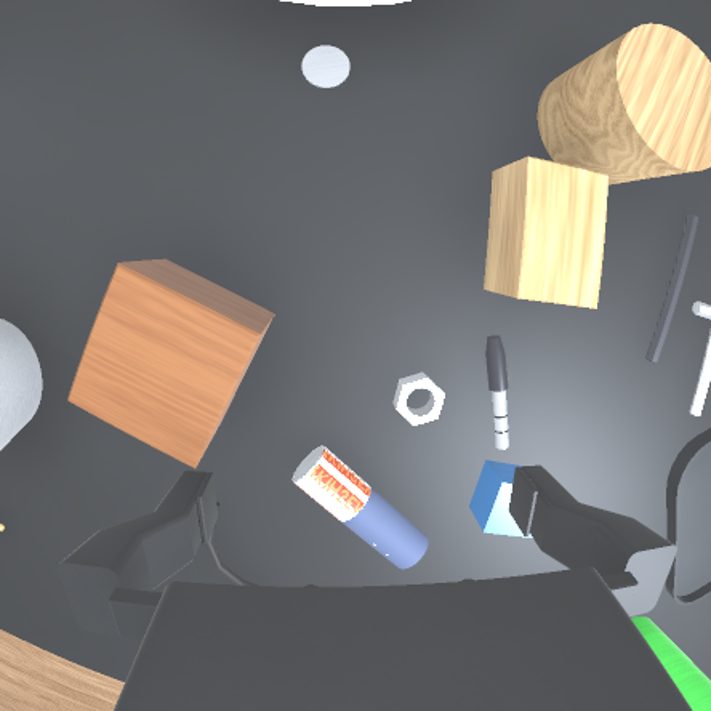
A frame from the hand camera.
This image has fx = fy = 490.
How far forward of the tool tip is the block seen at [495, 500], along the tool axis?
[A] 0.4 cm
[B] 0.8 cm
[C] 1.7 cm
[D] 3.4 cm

D

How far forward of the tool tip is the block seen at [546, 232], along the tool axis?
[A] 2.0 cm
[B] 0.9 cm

A

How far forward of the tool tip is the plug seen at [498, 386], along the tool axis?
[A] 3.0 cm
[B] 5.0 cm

B

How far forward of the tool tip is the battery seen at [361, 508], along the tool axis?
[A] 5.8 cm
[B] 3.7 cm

B

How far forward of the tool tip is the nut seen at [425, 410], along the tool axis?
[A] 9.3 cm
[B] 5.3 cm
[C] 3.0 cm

B

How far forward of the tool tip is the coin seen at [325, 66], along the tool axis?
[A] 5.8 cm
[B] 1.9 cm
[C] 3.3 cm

A

